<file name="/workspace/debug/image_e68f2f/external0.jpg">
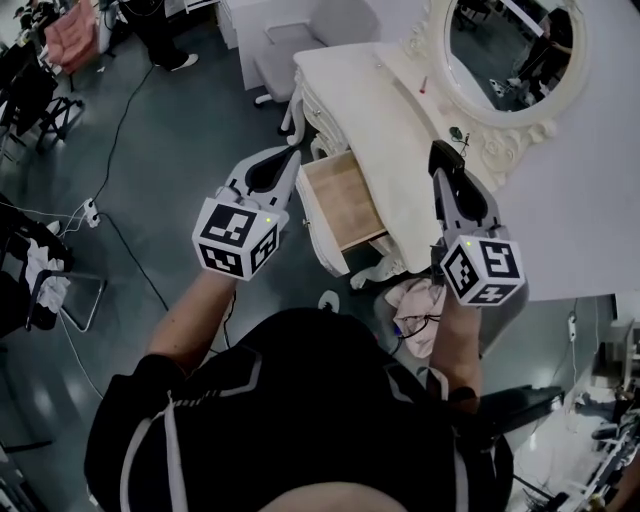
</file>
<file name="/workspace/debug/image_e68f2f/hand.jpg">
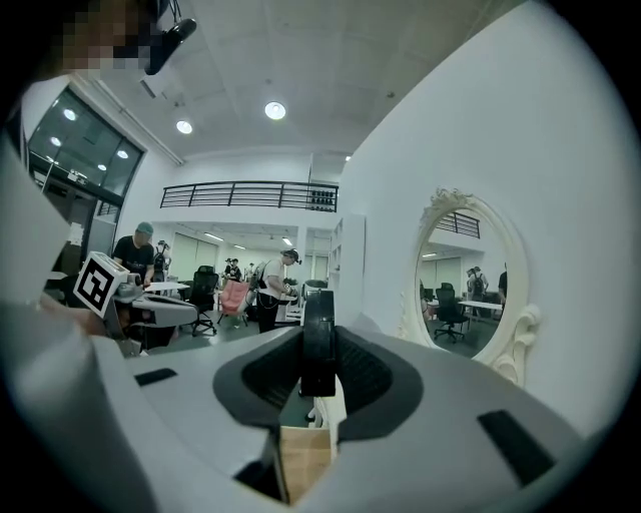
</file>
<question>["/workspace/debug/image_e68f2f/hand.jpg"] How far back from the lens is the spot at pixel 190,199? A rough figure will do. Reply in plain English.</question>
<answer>Relative to the camera, the spot at pixel 190,199 sits at a depth of 13 ft.</answer>
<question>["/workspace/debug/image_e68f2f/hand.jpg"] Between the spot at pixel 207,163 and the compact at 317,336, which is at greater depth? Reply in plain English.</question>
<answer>As for the spot at pixel 207,163 and the compact at 317,336, the farther away is the spot at pixel 207,163.</answer>
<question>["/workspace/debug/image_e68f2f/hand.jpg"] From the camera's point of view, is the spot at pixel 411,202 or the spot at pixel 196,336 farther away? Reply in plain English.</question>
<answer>Of the spot at pixel 196,336 and the spot at pixel 411,202, the one sitting further away is the spot at pixel 196,336.</answer>
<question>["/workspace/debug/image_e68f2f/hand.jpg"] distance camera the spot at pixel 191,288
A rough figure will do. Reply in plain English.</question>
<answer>The spot at pixel 191,288 appears at a camera distance of 8 ft.</answer>
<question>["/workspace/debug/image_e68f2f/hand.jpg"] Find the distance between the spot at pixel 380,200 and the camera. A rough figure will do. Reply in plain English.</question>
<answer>The distance from the camera to the spot at pixel 380,200 comes out to 4 ft.</answer>
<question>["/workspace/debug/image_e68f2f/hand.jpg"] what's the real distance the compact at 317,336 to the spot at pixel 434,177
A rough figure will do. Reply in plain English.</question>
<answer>The vector from the compact at 317,336 to the spot at pixel 434,177 has a length of 3 ft.</answer>
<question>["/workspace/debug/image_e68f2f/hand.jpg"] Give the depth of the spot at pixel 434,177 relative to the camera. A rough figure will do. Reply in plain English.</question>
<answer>The depth of the spot at pixel 434,177 is 2 ft.</answer>
